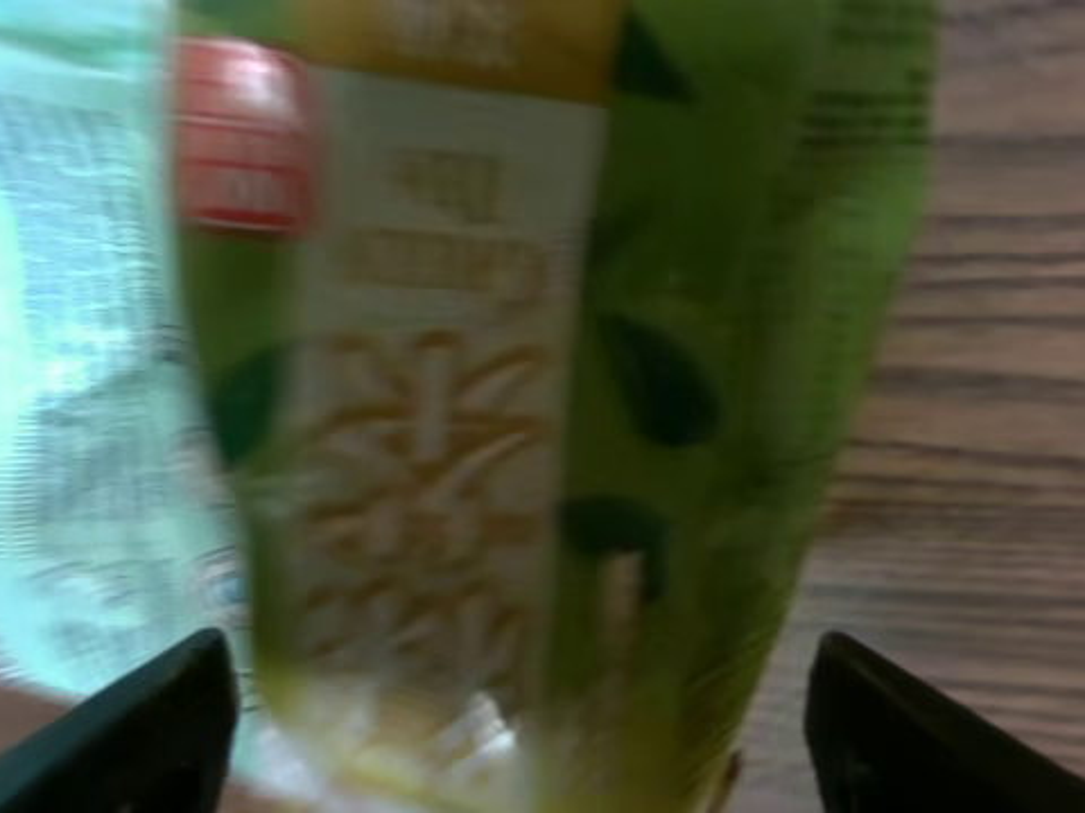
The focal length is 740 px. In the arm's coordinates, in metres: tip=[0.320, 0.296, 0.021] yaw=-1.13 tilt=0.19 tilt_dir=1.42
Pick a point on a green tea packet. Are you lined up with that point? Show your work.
Green tea packet: at (541, 263)
Where the gripper would land: (516, 671)
Gap right in the picture ≈ 0.003 m
Gap up in the picture ≈ 0.053 m
Picture right, in the arm's axes = (cos(yaw), sin(yaw)) = (cos(-1.13), sin(-1.13)) = (0.427, -0.904)
Picture up, in the arm's axes = (-sin(yaw), cos(yaw)) = (0.904, 0.427)
Move = gap right * picture right + gap up * picture up = 0.003 * (0.427, -0.904) + 0.053 * (0.904, 0.427) = (0.049, 0.020) m
New position = tip + move = (0.320, 0.296) + (0.049, 0.020) = (0.369, 0.316) m
Distance to move = sqrt(0.049^2 + 0.020^2) = 0.053 m
Lined up (within 0.02 m)? 0.053 >= 0.02, so no
